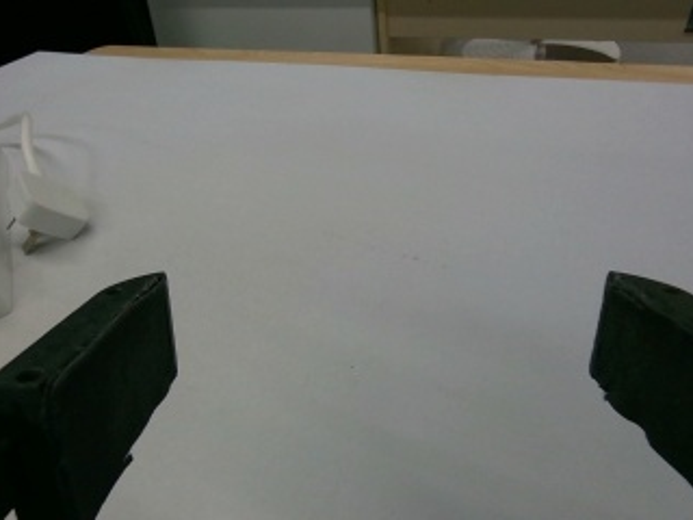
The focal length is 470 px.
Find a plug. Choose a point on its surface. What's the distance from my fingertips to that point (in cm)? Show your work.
Where the fingertips would meet: pixel (378, 287), depth ≈ 11.2 cm
Plug: pixel (46, 206), depth ≈ 25.3 cm
Forward = object depth − fingertip depth = 25.3 − 11.2 = 14.1 cm
Right of the fingertips ≈ -16.8 cm
Down from the fingertips ≈ -3.5 cm
Total distance = √(forward² + right² + down²) = √(14.1² + (-16.8)² + (-3.5)²) = 22.2 cm
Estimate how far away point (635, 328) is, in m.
0.08
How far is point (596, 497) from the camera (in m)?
0.14
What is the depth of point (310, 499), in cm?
14.6
